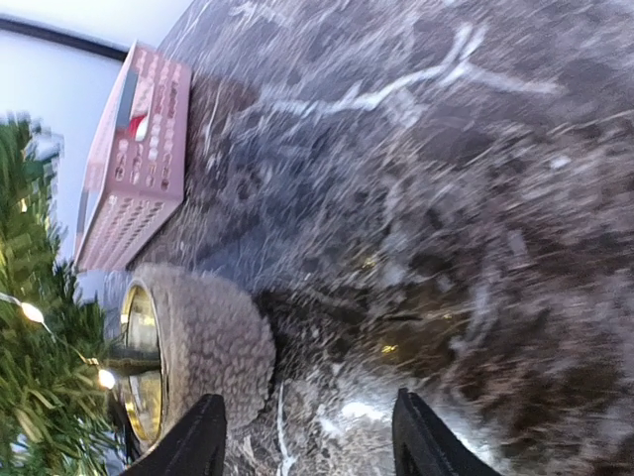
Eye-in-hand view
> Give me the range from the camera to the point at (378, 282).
About 139 millimetres.
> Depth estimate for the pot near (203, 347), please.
About 143 millimetres.
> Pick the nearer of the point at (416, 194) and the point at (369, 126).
The point at (416, 194).
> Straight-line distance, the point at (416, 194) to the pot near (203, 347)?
About 113 millimetres.
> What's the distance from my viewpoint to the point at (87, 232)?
About 315 millimetres.
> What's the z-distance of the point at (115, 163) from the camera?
About 263 millimetres.
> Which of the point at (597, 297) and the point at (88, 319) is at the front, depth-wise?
The point at (597, 297).
